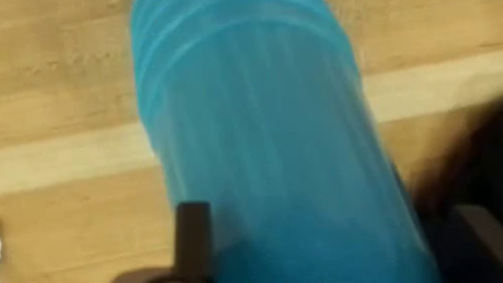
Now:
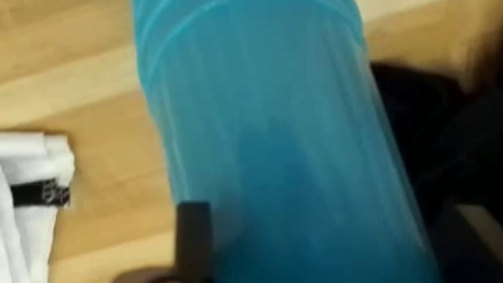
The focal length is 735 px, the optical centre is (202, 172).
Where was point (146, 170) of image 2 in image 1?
[77, 262]
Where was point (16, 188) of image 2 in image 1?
out of view
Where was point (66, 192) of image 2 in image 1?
out of view
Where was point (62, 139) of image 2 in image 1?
out of view
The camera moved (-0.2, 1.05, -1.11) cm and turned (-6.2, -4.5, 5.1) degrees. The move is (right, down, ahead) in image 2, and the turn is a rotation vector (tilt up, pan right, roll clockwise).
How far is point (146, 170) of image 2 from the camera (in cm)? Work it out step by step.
Same point in image 1: (77, 262)
Lens distortion: small
With the camera's turn undone = (77, 262) rotated by (6.2, 4.5, -5.1) degrees = (141, 190)
Shift in y = 190 − 170 = 20 px
Pixels from centre = 190 − 172 = 18 px
Depth = (focal length × move down − pixels from centre × move ahead) / shift = (735 × 1.05 − 18 × (-1.11)) / 20 = (771.75 − (-19.98)) / 20 = 791.73 / 20 = 39.6 cm
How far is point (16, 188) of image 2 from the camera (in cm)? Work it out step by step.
Same point in image 1: out of view, so can't triangulate
Depth ≈ 38.3 cm
